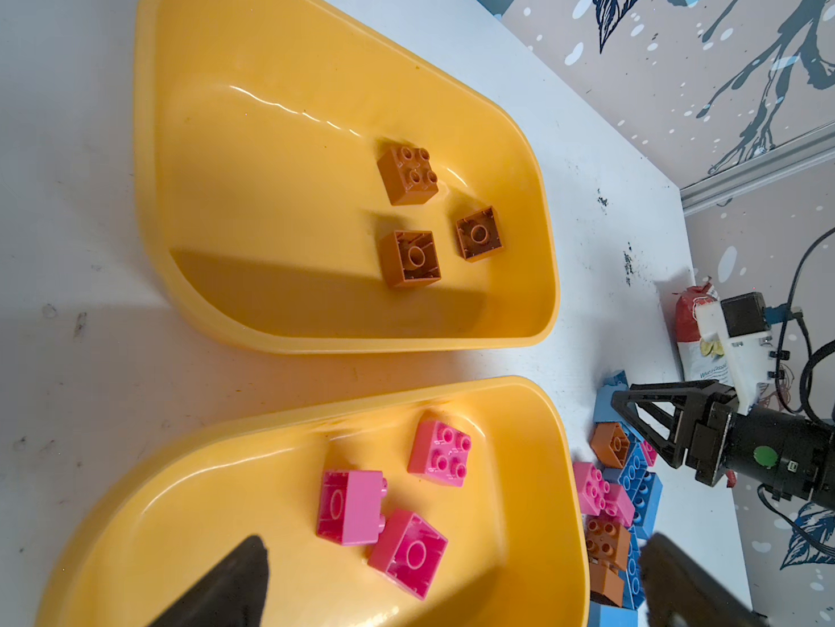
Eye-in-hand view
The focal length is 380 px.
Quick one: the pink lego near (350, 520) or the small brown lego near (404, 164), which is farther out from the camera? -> The small brown lego is deeper.
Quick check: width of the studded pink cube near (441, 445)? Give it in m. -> Best guess: 0.036 m.
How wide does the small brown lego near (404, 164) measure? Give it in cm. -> It's about 3.5 cm across.
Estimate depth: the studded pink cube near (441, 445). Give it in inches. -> The studded pink cube near (441, 445) sits about 9.5 in away.
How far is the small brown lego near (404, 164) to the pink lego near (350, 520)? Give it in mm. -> I get 209 mm.
